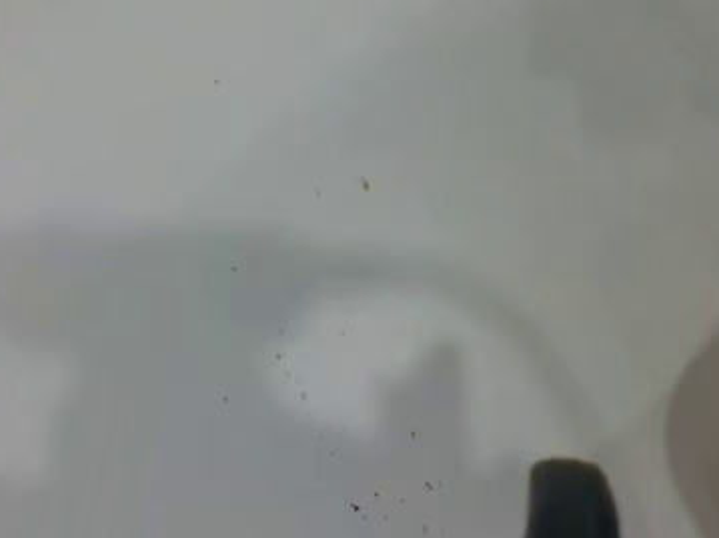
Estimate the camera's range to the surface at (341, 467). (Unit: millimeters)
362 millimeters

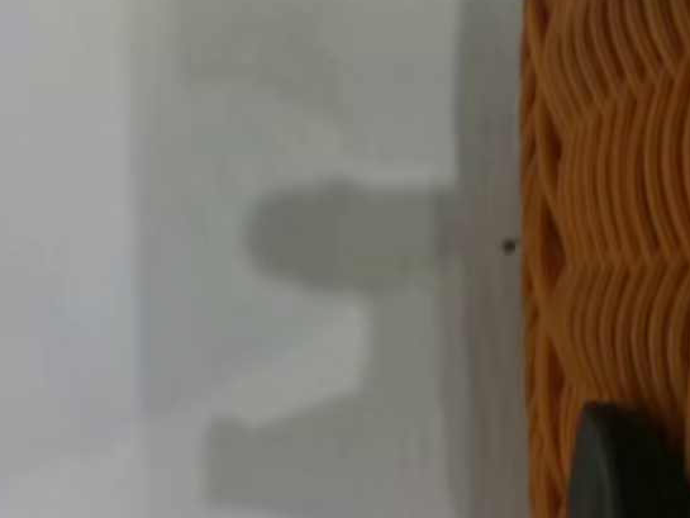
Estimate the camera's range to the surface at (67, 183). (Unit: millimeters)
238 millimeters

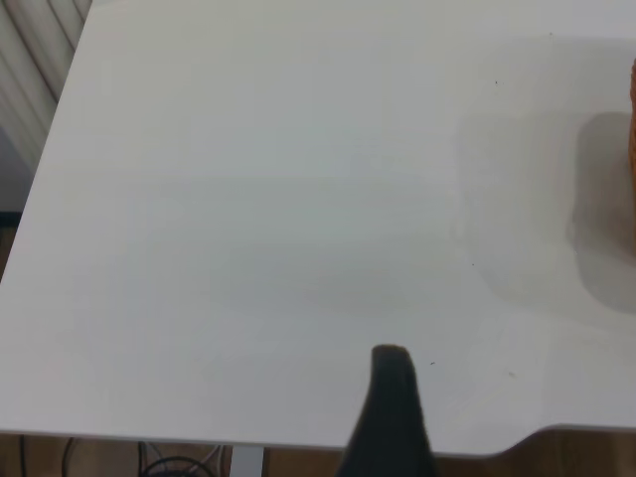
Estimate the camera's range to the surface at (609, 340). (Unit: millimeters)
490 millimeters

